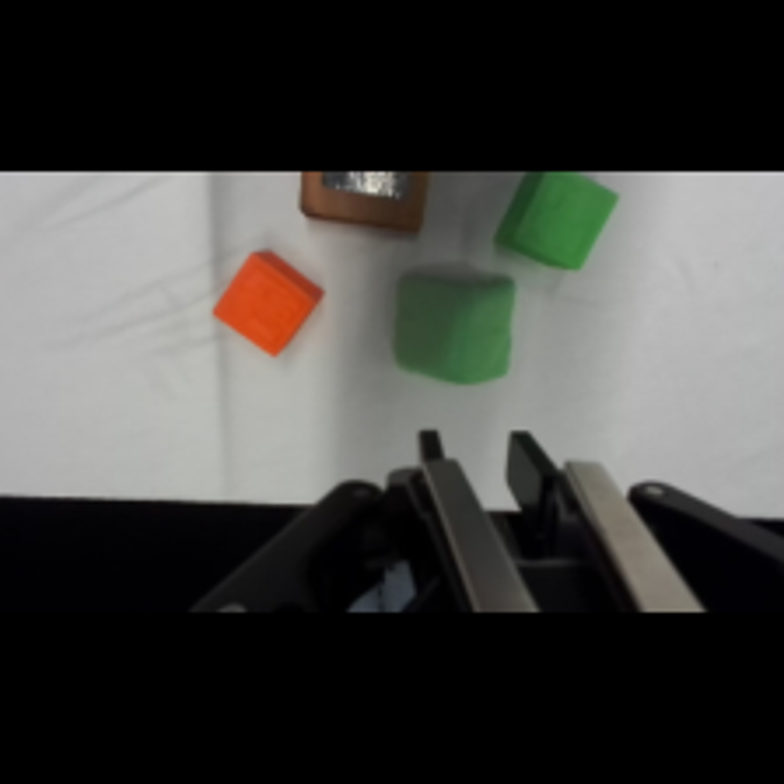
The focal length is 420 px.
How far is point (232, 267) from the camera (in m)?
0.34
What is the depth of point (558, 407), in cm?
39.6
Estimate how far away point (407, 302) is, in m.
0.34
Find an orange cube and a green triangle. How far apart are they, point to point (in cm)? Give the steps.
Orange cube: at (267, 302), depth ≈ 30.8 cm
Green triangle: at (456, 323), depth ≈ 32.5 cm
Offset across the image ≈ 14.0 cm
Depth offset = 32.5 - 30.8 = 1.7 cm
Straight-line distance = √(offset across the image² + depth offset²) = √(14.0² + 1.7²) = 14.1 cm
